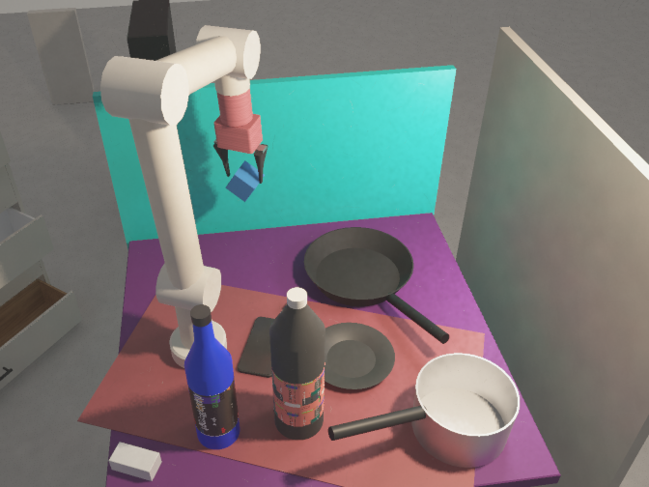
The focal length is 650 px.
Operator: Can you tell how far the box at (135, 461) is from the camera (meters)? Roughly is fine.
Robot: About 1.1 m from the camera.
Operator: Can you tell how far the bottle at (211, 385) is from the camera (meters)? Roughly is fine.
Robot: About 1.0 m from the camera.
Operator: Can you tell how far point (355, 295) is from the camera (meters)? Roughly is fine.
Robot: About 1.4 m from the camera.
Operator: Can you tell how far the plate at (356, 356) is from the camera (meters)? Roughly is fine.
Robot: About 1.3 m from the camera.
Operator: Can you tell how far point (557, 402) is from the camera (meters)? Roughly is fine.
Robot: About 1.3 m from the camera.
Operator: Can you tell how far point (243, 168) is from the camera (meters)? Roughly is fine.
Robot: About 1.3 m from the camera.
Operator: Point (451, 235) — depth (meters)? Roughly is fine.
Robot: 2.9 m, roughly.
